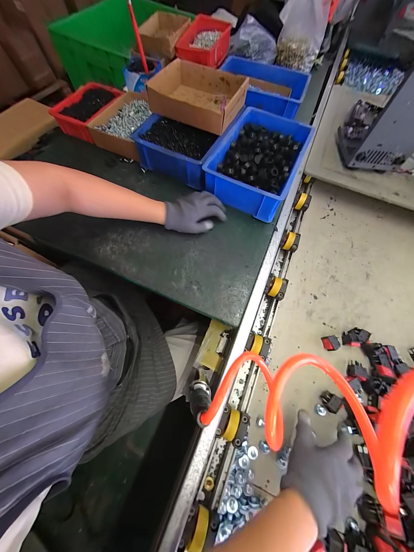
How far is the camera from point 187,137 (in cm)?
49.4

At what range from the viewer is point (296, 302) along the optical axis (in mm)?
481

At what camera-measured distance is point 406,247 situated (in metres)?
0.56

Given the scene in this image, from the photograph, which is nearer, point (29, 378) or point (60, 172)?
point (29, 378)

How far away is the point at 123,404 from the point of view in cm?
40.9

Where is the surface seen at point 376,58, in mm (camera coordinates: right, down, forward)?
(917, -1175, 1008)

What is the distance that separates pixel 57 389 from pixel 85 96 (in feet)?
2.56

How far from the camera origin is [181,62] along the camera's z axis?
49.4 cm

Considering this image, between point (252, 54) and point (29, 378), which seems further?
point (252, 54)

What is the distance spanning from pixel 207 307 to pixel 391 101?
0.64 meters

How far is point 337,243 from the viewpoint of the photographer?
1.844ft

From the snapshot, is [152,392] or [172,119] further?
[172,119]

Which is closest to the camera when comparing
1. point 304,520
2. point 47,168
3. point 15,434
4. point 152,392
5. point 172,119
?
point 15,434

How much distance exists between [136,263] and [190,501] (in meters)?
0.41

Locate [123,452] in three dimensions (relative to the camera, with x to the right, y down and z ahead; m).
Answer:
(-0.401, 0.842, 0.889)

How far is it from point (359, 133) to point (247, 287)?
666 mm

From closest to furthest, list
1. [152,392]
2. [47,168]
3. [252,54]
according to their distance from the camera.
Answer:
[47,168], [152,392], [252,54]

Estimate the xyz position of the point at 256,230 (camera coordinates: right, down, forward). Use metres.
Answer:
(0.124, -0.114, 0.461)

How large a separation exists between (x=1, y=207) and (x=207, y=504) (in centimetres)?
54.4

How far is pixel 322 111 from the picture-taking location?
2.361 feet

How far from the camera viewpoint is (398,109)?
0.44m

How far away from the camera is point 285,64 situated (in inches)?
28.03

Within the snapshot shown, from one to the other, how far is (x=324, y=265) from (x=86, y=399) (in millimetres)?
595
